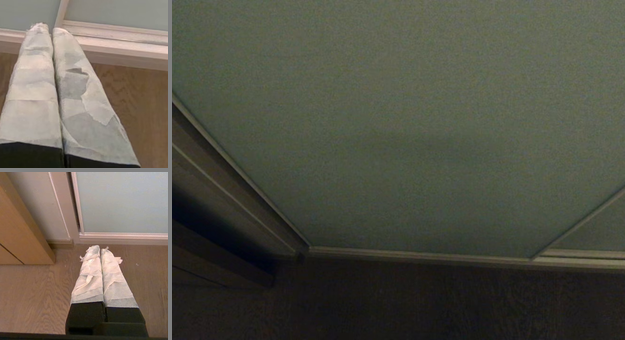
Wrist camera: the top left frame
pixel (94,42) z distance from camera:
73.4 cm
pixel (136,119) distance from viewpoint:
76.7 cm
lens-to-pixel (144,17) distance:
66.8 cm
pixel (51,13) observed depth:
66.1 cm
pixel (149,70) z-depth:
81.7 cm
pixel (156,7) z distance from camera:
63.9 cm
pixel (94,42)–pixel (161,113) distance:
22.0 cm
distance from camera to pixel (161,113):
78.7 cm
